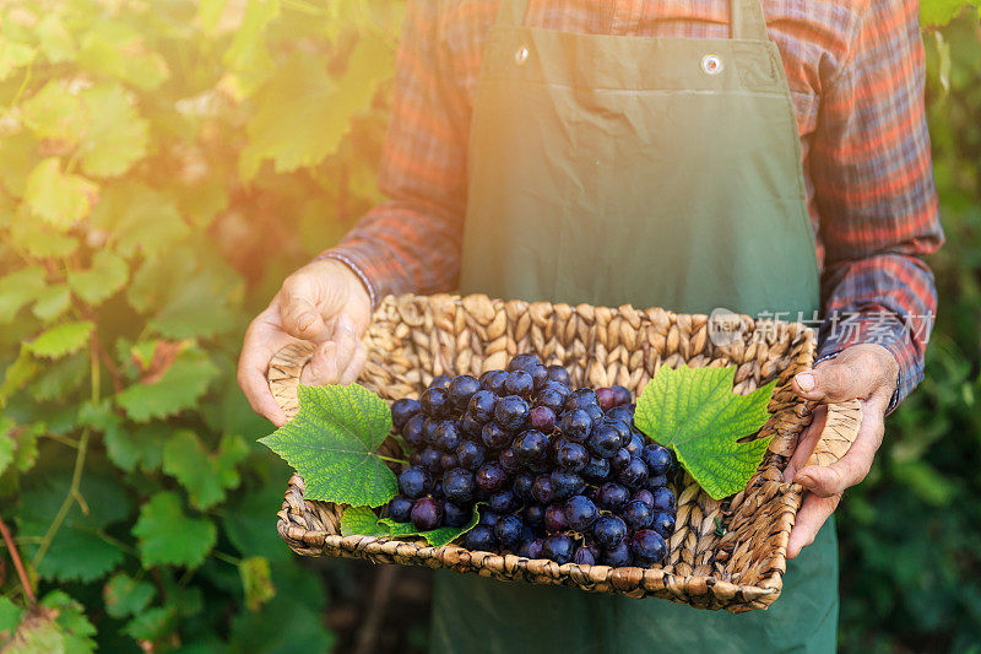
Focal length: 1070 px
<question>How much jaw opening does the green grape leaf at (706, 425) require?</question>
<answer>10.1 cm.</answer>
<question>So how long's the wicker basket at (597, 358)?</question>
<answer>43.2 cm.</answer>
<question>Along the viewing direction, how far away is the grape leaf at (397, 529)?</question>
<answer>73.9 cm.</answer>
